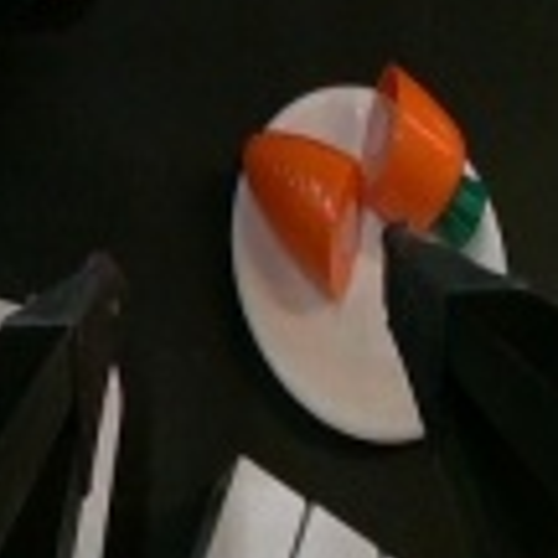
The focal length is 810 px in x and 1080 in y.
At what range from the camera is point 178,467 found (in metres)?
0.292

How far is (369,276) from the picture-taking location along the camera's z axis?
32.5cm

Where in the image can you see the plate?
(328,379)

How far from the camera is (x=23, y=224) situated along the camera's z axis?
0.302 m

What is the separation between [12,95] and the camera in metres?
0.314

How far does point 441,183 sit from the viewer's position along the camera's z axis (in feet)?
1.005

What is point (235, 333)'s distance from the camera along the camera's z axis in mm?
311

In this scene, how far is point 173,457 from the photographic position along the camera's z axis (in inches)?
11.52

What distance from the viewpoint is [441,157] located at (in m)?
0.304

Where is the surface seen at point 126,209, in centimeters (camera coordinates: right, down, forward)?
(-6.0, -2.1, 31.4)

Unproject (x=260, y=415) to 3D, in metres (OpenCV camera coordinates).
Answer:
(-0.007, 0.037, 0.304)
